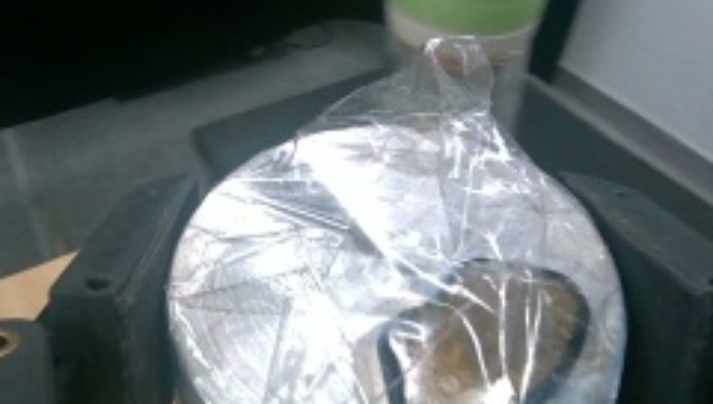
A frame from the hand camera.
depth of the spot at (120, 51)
1.20 m.
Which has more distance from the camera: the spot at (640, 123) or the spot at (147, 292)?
The spot at (640, 123).
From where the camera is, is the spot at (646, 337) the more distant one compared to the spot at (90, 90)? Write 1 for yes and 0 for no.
0
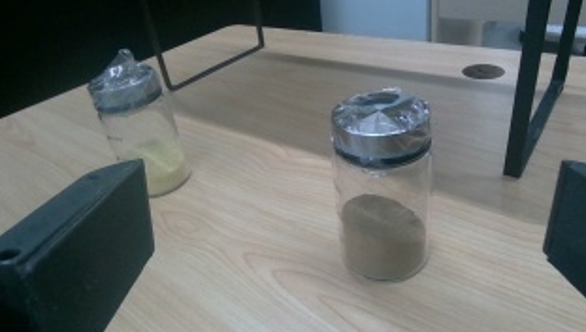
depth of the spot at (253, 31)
0.89 m.
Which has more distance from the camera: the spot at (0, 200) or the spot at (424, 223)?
The spot at (0, 200).
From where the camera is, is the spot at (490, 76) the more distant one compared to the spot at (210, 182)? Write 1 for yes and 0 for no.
1
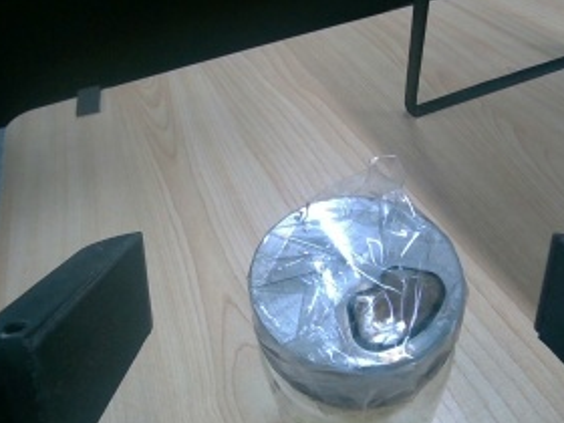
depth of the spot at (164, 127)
0.42 m.
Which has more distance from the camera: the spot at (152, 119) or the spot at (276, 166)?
The spot at (152, 119).
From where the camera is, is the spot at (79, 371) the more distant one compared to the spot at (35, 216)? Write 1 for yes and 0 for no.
0
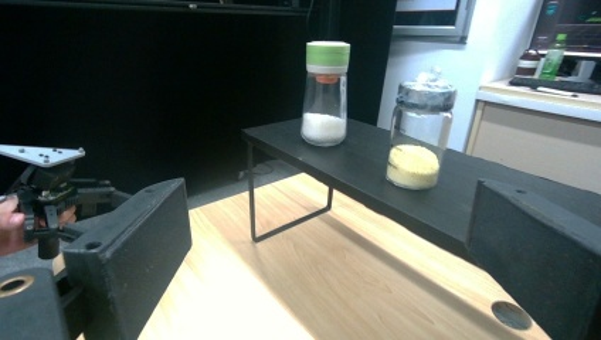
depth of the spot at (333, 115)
0.42 m.
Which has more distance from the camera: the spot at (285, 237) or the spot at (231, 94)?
The spot at (231, 94).
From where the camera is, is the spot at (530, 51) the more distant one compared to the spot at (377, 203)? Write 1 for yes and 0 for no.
1
